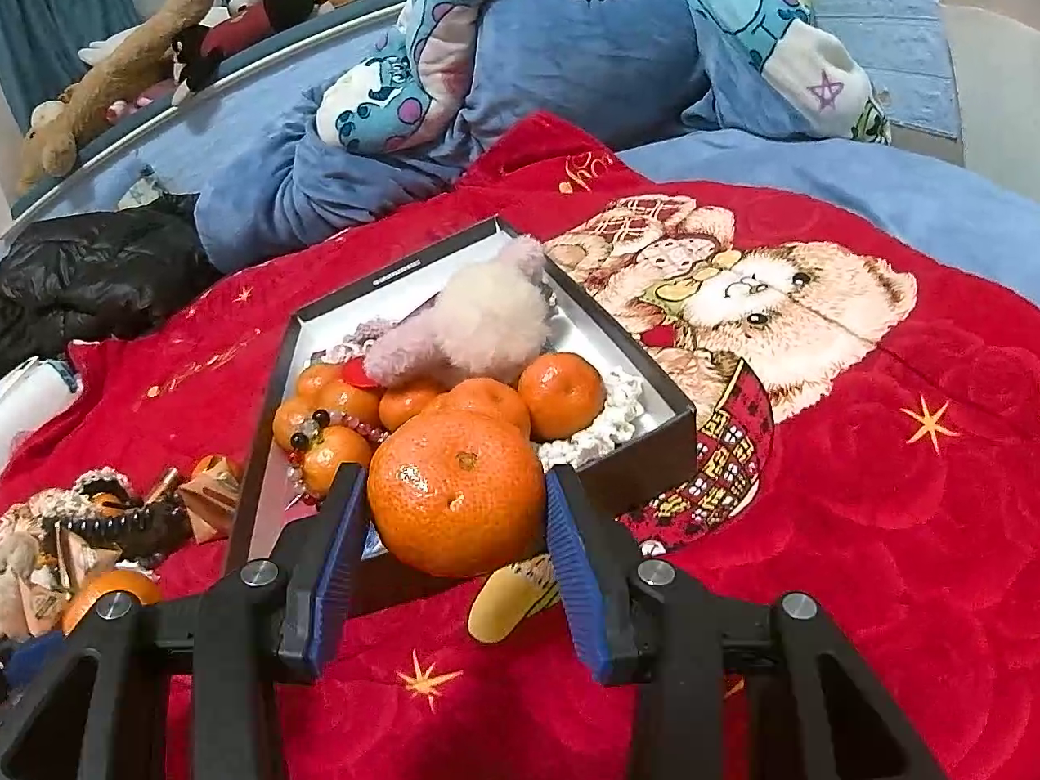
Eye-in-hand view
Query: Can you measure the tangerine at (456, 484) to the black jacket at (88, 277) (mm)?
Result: 956 millimetres
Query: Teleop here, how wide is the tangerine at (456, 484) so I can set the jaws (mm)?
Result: 40 millimetres
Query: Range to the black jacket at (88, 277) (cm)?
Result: 75.7 centimetres
